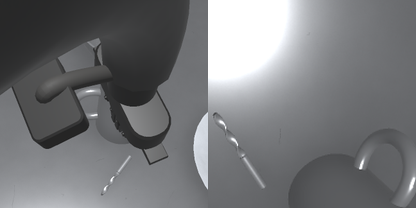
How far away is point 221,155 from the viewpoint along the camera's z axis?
255 millimetres

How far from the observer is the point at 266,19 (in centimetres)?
24.2

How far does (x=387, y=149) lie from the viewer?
0.972 ft

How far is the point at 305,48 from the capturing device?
0.838ft

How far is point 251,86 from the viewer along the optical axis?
250 millimetres

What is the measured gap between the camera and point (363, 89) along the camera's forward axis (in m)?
0.277

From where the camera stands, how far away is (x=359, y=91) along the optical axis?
0.276 meters

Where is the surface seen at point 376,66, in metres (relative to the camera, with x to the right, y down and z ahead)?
(0.045, -0.027, 0.275)

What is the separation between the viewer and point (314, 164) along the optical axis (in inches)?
10.69

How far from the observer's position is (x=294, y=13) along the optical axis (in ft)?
0.811
